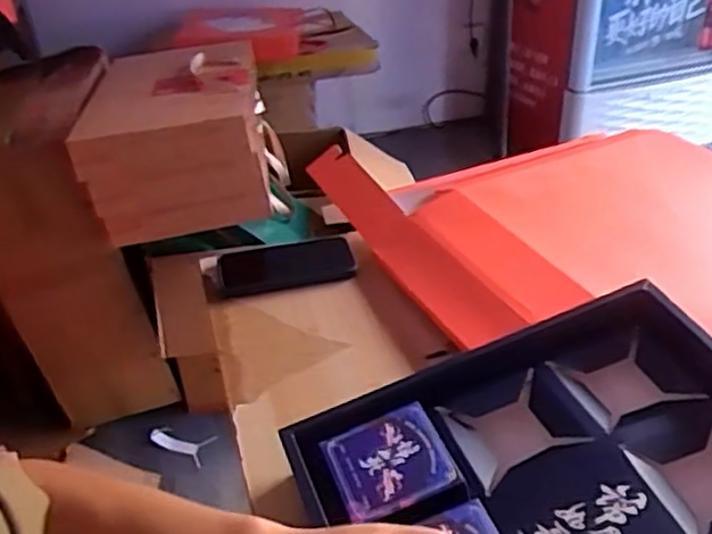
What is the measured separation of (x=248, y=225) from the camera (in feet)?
4.820

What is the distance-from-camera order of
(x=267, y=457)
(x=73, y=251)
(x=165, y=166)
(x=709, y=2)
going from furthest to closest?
(x=709, y=2), (x=73, y=251), (x=165, y=166), (x=267, y=457)

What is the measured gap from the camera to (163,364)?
162.2 cm

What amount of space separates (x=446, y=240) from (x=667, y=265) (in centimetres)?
23.6

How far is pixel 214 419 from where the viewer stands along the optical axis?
1.633 m

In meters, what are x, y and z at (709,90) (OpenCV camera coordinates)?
(1.153, -0.578, 2.463)

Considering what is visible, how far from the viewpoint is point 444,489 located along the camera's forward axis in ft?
1.717

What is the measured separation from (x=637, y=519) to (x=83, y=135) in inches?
41.60

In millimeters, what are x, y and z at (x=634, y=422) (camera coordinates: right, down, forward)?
(205, 114, 555)

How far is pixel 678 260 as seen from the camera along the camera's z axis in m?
0.806

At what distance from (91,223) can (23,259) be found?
0.174 meters

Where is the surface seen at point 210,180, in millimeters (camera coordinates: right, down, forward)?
(-250, -150, 1301)

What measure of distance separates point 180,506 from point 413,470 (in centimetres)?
16.4

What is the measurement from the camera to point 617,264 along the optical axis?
0.812 meters

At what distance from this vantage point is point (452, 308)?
2.637 ft

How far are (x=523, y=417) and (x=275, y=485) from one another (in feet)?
0.686

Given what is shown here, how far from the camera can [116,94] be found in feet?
4.674

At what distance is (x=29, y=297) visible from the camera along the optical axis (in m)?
1.474

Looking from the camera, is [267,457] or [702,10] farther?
[702,10]

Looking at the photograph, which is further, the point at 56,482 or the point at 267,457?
the point at 267,457

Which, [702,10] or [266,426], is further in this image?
[702,10]

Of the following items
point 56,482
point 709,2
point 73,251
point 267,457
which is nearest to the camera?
point 56,482

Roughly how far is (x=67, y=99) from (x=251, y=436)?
102.2cm
